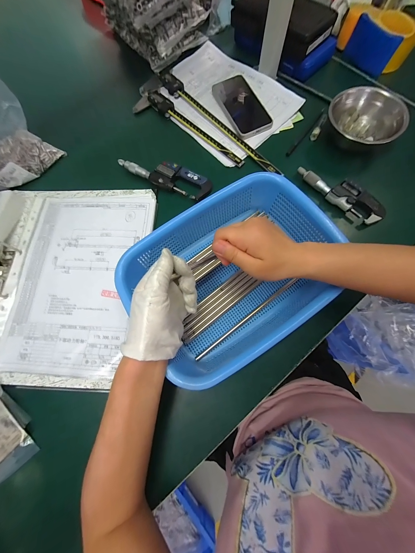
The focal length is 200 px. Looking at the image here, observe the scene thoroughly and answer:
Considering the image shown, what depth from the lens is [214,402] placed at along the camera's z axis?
0.333 metres

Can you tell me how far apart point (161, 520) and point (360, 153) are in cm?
126.1

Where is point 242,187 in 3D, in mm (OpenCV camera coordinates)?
(53, -135, 303)

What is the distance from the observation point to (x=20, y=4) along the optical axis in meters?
0.583

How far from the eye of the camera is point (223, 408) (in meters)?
0.330

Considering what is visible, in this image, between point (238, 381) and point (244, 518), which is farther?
point (238, 381)

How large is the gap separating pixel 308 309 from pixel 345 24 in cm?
60.1

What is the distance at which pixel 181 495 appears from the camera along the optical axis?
0.718 m

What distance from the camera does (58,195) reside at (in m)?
0.390

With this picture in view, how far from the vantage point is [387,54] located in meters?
0.398

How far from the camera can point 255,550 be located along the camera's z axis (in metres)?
0.172

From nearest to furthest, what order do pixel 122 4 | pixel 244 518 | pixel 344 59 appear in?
pixel 244 518 < pixel 122 4 < pixel 344 59

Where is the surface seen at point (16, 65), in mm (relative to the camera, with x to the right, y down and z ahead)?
(-607, -671, 639)

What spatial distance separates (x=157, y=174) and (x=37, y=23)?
785 millimetres

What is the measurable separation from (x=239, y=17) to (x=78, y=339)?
705 millimetres

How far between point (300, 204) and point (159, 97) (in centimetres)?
38.1

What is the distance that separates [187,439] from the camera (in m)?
0.298

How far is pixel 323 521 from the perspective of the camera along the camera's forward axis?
0.535 ft

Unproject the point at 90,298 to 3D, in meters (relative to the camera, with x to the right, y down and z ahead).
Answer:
(-0.190, 0.036, 0.326)

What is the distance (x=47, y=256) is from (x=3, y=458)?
29.0 centimetres

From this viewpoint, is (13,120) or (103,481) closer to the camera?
(103,481)

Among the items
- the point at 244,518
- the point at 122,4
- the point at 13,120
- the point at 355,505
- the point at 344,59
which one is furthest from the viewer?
the point at 344,59

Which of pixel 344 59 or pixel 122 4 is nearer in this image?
pixel 122 4
